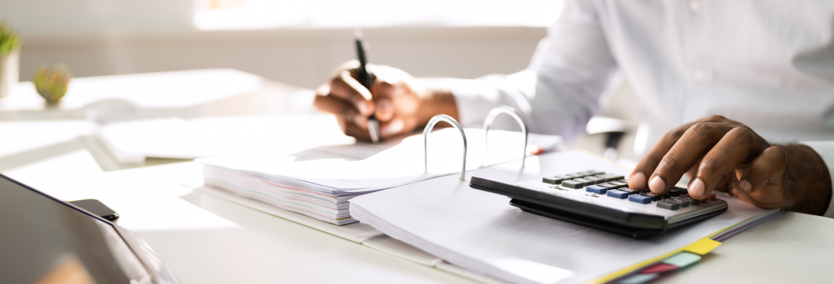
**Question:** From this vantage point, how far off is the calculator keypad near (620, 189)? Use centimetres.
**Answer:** Maybe 44.0 centimetres.

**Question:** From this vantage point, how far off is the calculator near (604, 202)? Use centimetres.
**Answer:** Maybe 41.2 centimetres.

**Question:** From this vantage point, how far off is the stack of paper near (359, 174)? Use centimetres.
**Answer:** Maybe 52.0 centimetres.

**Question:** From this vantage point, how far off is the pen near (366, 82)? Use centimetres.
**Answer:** Maybe 76.3 centimetres.

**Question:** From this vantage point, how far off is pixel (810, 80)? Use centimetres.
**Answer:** Maybe 72.6 centimetres.

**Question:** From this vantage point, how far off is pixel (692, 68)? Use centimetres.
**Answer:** Maybe 83.3 centimetres.

